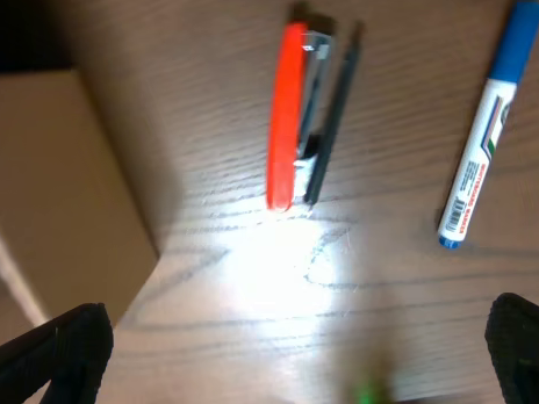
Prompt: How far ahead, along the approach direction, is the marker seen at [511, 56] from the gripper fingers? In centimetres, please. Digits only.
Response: 13.0

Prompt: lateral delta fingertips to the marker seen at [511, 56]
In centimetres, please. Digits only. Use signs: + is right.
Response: 11.1

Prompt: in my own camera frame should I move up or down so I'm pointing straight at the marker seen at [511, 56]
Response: up

